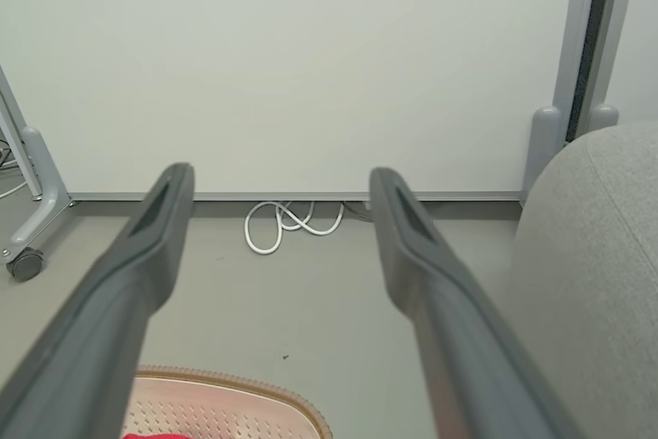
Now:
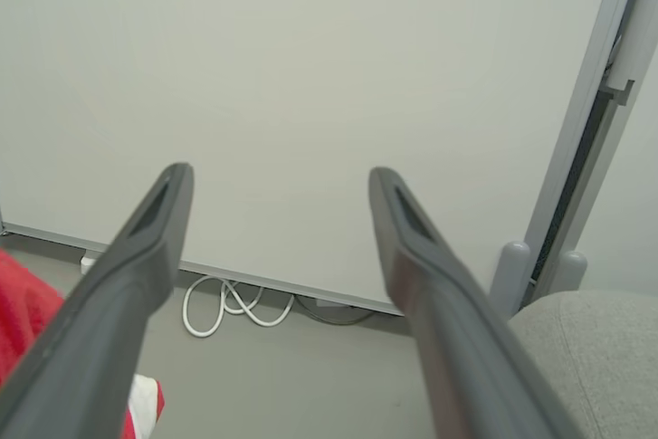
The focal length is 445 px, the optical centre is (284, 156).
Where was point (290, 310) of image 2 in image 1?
[342, 216]
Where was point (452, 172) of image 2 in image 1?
[472, 52]
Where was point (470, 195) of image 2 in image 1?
[492, 71]
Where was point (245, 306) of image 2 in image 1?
[301, 221]
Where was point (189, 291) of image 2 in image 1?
[247, 218]
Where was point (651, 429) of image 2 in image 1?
out of view
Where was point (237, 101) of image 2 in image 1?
[252, 30]
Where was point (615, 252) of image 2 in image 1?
[645, 98]
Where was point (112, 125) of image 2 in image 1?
[143, 80]
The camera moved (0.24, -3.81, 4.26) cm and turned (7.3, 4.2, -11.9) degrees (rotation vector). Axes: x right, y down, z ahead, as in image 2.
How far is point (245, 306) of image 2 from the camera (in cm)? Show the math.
Match in image 1: (301, 221)
Lens distortion: small
Corrected for the turn = (301, 221) rotated by (-7.3, -4.2, 11.9) degrees = (248, 279)
Parallax in y = 279 - 306 = -27 px
Pixels from centre = 279 - 156 = 123 px
Depth = (focal length * move down - pixels from centre * move ahead) / parallax = (445 * (-3.81) - 123 * 4.26) / (-27) = (-1695.45 - 523.98) / (-27) = -2219.43 / (-27) = 82.2 cm
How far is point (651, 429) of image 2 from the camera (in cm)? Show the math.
Match in image 1: out of view, so can't triangulate
Depth: about 26.8 cm
